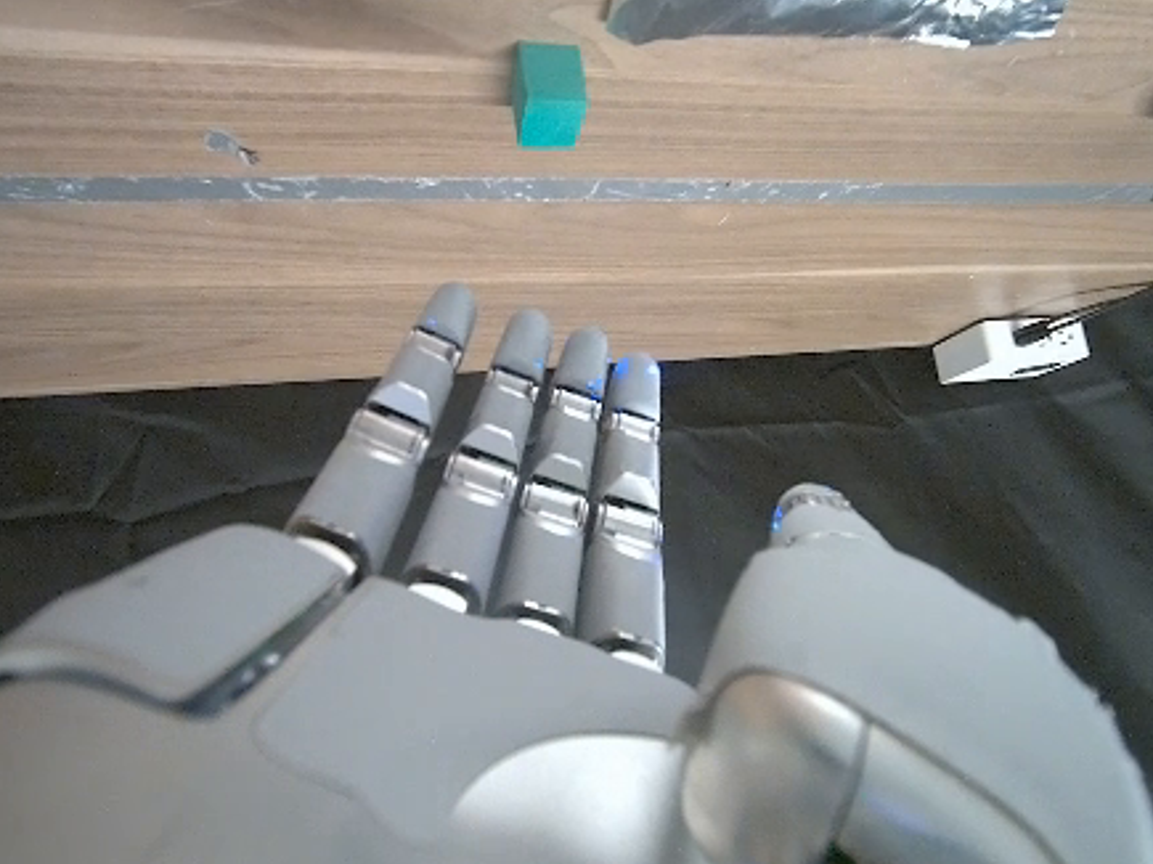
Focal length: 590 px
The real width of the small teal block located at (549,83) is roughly 2.9 cm.
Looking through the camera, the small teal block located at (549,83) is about 23.8 cm away.
